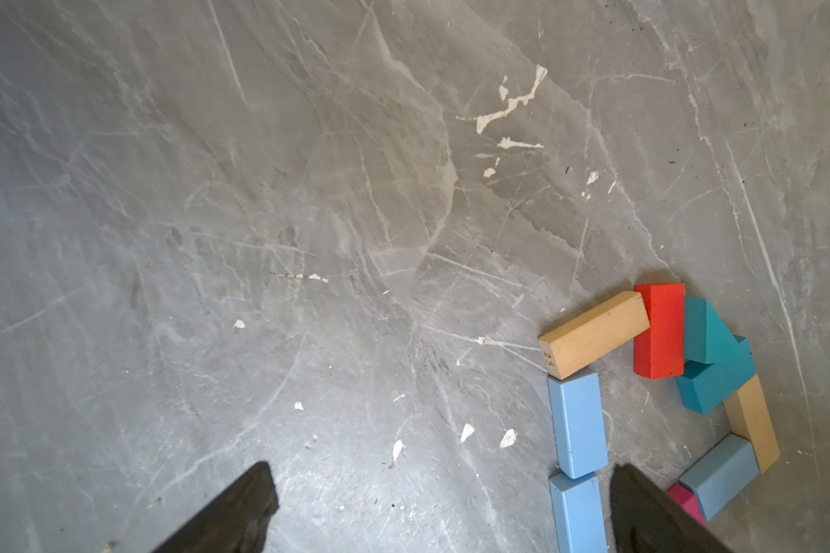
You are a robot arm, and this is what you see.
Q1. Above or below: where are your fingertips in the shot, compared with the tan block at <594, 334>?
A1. below

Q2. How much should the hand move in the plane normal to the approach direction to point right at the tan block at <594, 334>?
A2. right: 10.0 centimetres; down: 3.3 centimetres

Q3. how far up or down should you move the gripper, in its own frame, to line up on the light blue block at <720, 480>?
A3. down: 14.7 centimetres

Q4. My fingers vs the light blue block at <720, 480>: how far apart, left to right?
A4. right: 21.3 centimetres

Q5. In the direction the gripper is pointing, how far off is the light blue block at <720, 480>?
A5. 10.7 centimetres

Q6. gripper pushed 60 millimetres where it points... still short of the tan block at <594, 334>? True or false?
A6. true

